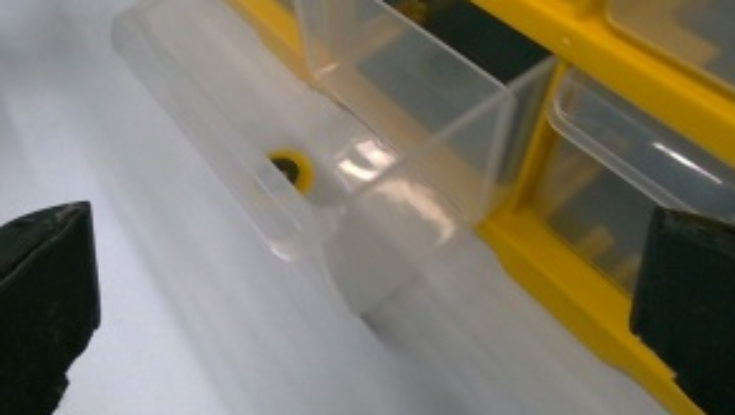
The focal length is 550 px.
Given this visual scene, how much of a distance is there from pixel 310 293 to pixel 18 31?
286 mm

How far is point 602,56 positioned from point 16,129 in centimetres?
30.4

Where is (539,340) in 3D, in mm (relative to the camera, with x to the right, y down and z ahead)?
(67, 52, 226)

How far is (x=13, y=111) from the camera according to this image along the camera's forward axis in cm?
30.3

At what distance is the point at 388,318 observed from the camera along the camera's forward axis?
232mm

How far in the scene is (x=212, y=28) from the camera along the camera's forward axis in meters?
0.217

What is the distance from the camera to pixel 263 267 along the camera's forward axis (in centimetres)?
24.6

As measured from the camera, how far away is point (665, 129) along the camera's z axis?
147 millimetres

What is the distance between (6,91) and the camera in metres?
0.313

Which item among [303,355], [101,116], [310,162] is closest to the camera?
[303,355]

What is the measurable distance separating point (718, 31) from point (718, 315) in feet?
0.258

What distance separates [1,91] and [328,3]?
0.234 meters

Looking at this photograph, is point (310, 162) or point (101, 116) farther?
point (101, 116)

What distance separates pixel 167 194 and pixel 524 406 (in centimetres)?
18.6

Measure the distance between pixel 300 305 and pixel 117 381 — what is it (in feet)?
0.269

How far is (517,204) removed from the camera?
0.225m

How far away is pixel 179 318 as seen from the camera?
234 millimetres

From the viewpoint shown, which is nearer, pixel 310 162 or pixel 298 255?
pixel 298 255

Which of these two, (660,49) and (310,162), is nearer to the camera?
(660,49)

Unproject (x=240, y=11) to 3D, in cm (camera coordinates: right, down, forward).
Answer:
(-5.3, -8.2, 22.0)

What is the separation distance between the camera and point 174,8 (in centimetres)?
19.8

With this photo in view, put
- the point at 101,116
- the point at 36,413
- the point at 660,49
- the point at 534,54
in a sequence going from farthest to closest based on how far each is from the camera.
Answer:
the point at 101,116, the point at 534,54, the point at 660,49, the point at 36,413

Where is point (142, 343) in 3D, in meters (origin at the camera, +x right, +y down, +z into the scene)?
(-0.097, 0.058, 0.228)
